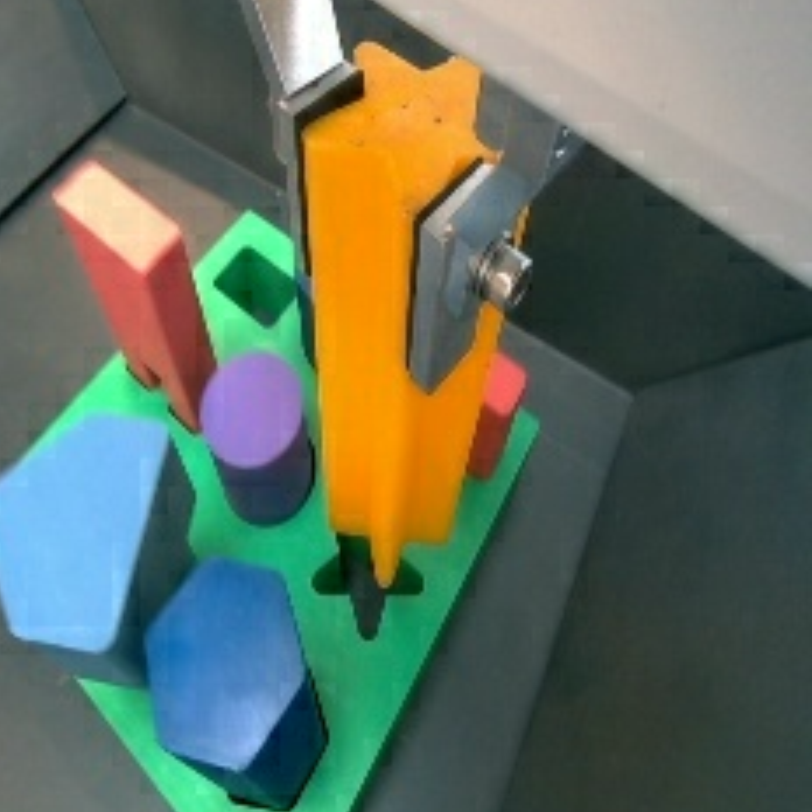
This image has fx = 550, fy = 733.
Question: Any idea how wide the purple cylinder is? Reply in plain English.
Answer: Just about 4.5 centimeters.

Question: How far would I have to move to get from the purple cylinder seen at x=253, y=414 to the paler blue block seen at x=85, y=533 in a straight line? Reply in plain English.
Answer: Approximately 9.3 centimeters.

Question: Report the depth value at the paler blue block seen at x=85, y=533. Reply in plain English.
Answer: I'd estimate 18.1 centimeters.

